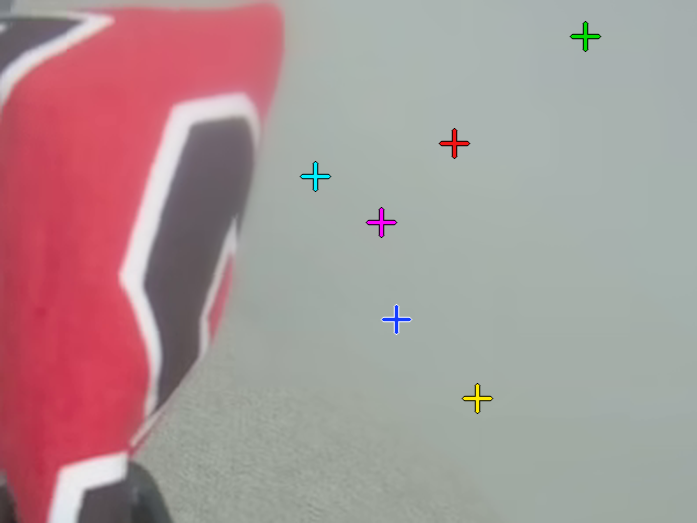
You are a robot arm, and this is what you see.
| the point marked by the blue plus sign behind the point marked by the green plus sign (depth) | 9.6 cm |
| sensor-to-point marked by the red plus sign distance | 62.9 cm |
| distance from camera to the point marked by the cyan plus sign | 63.8 cm |
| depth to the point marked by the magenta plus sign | 65.6 cm |
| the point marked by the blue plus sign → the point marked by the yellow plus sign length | 9.7 cm |
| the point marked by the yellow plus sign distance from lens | 73.1 cm |
